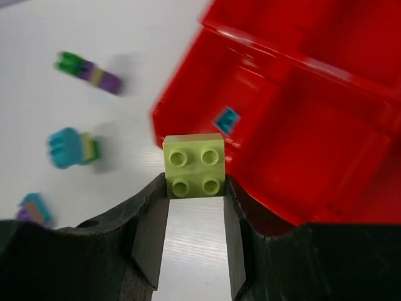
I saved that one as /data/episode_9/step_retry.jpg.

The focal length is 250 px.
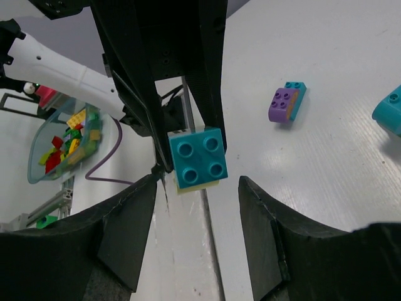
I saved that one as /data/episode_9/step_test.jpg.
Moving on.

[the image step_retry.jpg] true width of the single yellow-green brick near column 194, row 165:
0.031 m
